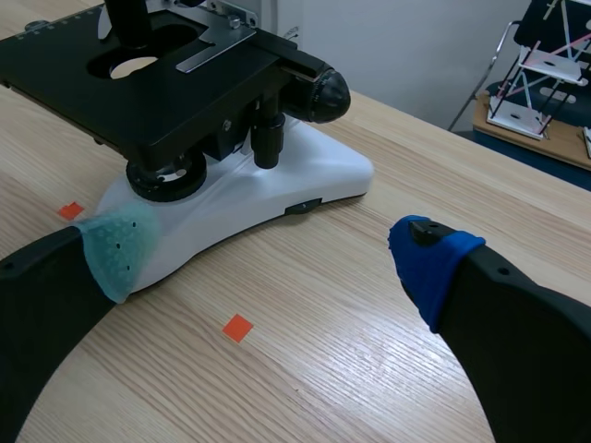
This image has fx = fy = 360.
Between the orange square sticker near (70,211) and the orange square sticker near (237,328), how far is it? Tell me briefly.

It's about 21.6 cm.

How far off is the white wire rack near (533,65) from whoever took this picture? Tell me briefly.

It's about 91.6 cm away.

